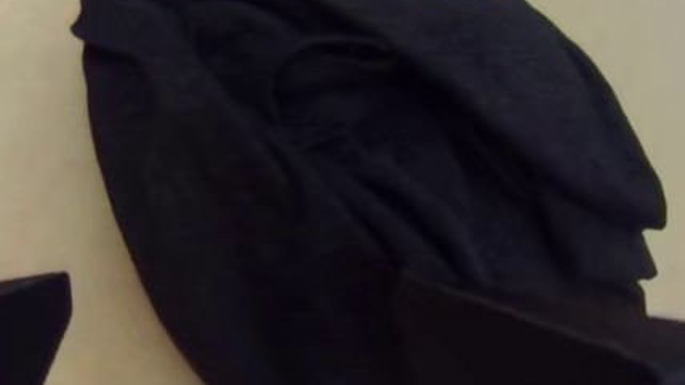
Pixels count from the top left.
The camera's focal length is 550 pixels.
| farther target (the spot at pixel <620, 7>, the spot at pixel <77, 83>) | The spot at pixel <620, 7>. |
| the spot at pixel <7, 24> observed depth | 20 centimetres. |
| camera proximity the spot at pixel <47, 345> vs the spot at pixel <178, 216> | The spot at pixel <47, 345>. |
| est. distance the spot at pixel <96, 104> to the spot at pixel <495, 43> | 16 centimetres. |
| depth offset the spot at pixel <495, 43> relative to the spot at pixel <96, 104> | 6 centimetres. |
